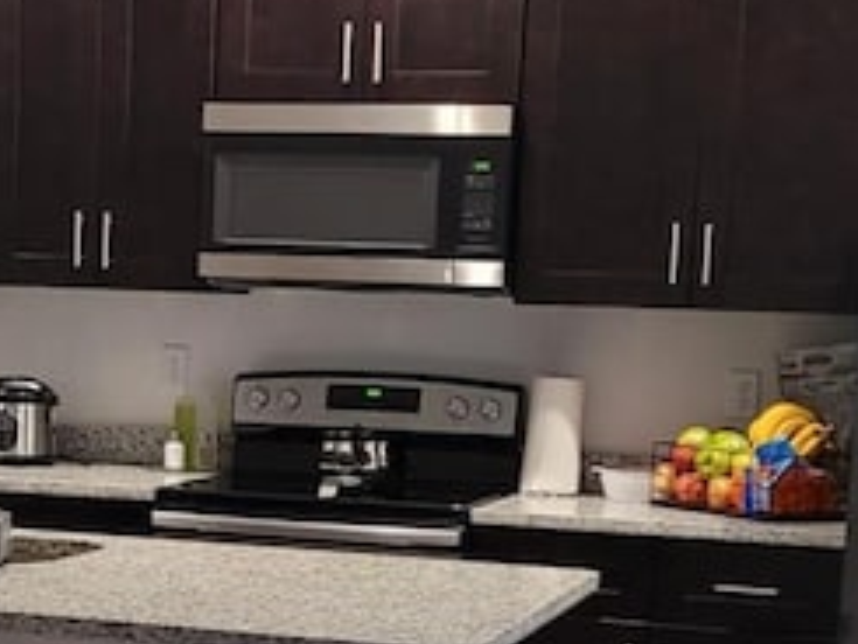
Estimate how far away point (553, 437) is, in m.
5.484
